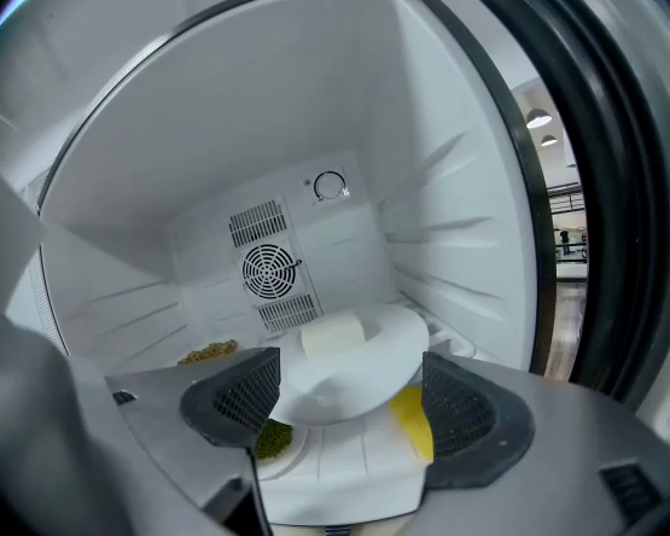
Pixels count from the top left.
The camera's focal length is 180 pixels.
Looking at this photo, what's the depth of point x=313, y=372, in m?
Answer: The depth is 0.129 metres.
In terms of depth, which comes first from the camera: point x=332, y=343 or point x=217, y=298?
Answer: Should be point x=332, y=343.
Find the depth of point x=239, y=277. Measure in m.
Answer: Somewhere near 0.267 metres.
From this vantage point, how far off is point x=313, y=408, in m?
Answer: About 0.098 metres.
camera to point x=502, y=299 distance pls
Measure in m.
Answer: It's about 0.070 metres away.
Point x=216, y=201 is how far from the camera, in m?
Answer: 0.246 metres, roughly.
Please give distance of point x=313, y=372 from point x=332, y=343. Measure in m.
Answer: Just about 0.029 metres.
